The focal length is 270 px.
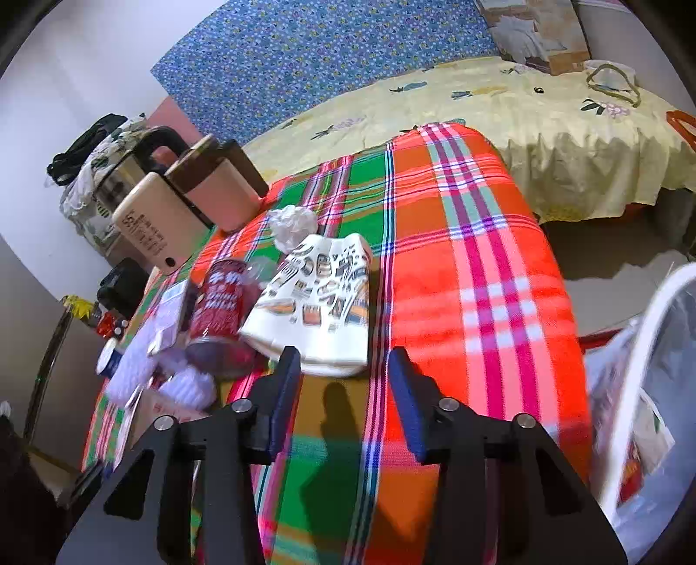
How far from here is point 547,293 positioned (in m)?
0.115

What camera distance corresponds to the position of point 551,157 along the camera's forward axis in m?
0.312

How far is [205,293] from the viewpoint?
18.0 centimetres

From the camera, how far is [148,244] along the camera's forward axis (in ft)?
1.192

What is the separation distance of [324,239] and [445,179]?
13.0 cm

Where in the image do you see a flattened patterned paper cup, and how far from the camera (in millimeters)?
[318, 300], 157 millimeters

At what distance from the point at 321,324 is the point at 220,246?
0.274m

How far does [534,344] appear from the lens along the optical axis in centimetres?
10.4

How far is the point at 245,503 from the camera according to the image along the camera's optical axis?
43mm

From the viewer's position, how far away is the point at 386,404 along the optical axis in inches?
4.89

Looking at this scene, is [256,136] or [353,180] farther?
[256,136]

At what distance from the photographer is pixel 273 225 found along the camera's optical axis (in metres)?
0.225

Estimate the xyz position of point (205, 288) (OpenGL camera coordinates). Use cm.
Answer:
(-10.1, 0.0, -18.4)

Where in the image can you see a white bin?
[644, 348]

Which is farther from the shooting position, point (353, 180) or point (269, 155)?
point (269, 155)

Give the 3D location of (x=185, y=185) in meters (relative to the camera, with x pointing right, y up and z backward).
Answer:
(-0.207, 0.138, -0.296)

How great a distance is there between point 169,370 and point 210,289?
2.94 inches

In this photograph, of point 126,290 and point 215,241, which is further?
point 126,290

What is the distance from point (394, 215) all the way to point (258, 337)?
0.143m
